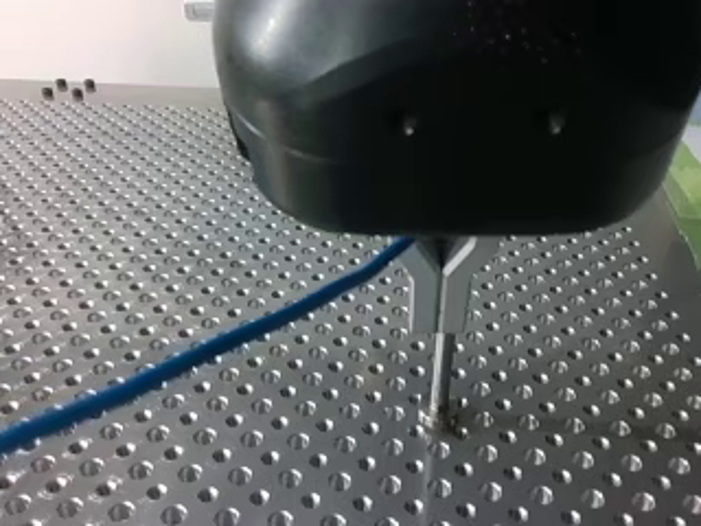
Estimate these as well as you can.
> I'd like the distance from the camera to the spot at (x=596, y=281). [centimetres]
39.0 centimetres
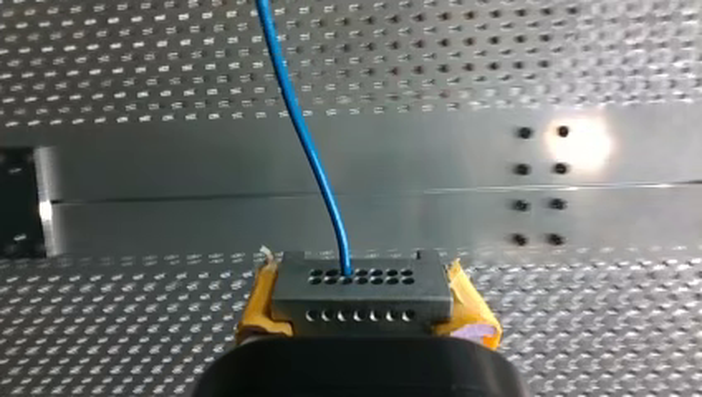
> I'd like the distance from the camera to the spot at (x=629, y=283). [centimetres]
43.1 centimetres
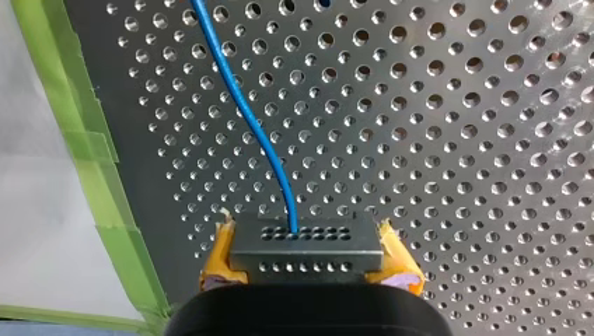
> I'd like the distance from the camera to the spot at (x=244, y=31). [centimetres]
25.2 centimetres
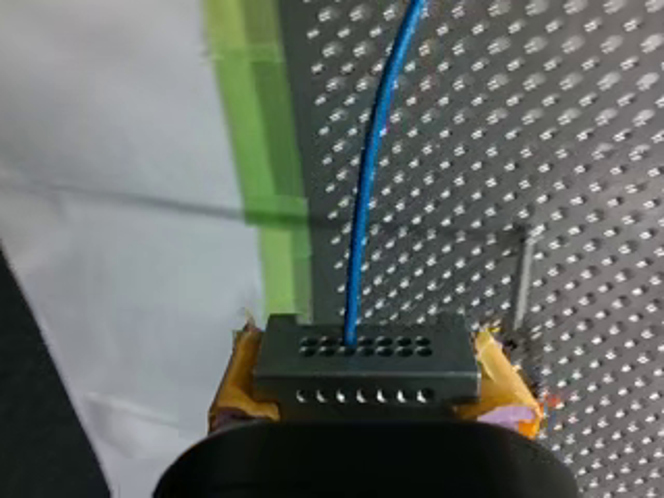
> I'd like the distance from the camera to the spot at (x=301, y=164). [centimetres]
43.0 centimetres
